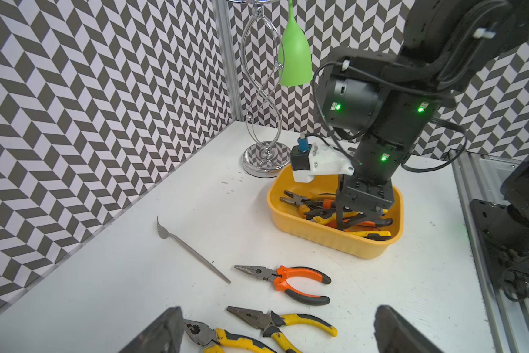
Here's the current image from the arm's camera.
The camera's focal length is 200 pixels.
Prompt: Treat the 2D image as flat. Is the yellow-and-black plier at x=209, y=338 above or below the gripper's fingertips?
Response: In the 2D image, the yellow-and-black plier at x=209, y=338 is below the gripper's fingertips.

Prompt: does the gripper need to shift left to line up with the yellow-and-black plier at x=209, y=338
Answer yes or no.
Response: Yes.

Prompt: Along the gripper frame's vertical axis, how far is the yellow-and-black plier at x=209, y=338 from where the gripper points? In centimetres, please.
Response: The TCP, moving up or down in the gripper's own frame to center on the yellow-and-black plier at x=209, y=338, needs to go 20.3 centimetres down.

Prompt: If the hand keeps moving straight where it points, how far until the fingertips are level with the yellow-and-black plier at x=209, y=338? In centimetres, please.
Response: Roughly 10.5 centimetres ahead of the tips.

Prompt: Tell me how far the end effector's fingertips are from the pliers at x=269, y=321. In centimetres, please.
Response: The fingertips are 23.1 centimetres from the pliers at x=269, y=321.

